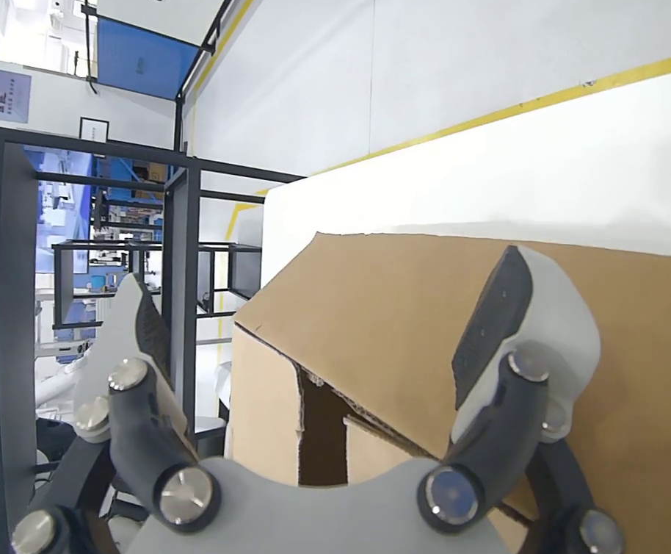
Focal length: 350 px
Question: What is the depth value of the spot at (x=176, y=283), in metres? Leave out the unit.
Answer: 0.814

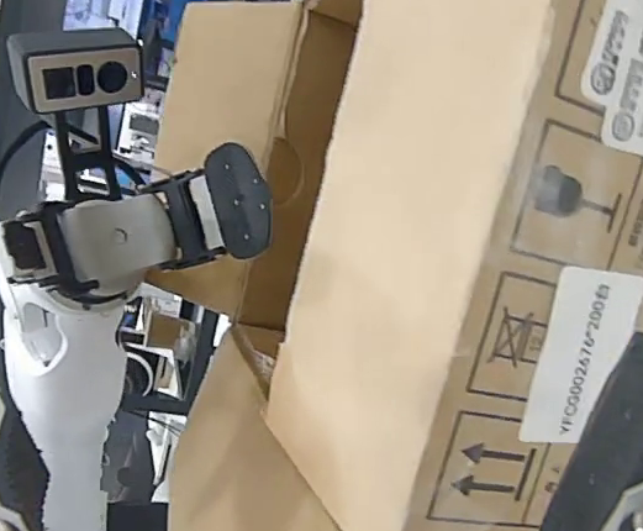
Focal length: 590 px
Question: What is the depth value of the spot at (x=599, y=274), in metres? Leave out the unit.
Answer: 0.166

